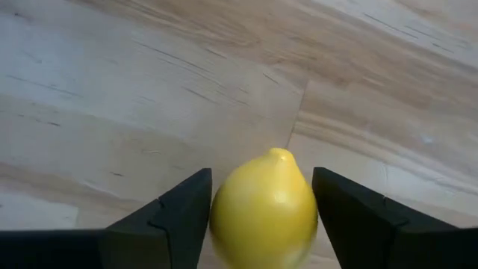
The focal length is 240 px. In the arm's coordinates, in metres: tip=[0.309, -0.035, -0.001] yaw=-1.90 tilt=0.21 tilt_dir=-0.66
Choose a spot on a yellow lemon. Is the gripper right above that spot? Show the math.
Yellow lemon: pixel (263, 209)
Where the gripper would land: (267, 176)
Gap right in the image ≈ -0.005 m
Gap up in the image ≈ -0.003 m
Image right, in the arm's axes = (cos(yaw), sin(yaw)) = (cos(-1.90), sin(-1.90)) = (-0.323, -0.946)
Image up, in the arm's axes = (-sin(yaw), cos(yaw)) = (0.946, -0.323)
Move = gap right · image right + gap up · image up = -0.005 · (-0.323, -0.946) + (-0.003) · (0.946, -0.323) = (-0.001, 0.006) m
Target = tip + move = (0.309, -0.035) + (-0.001, 0.006) = (0.308, -0.029) m
Length of the move = √((-0.001)² + 0.006²) = 0.006 m
Lined up (within 0.02 m)? 0.006 < 0.02, so yes
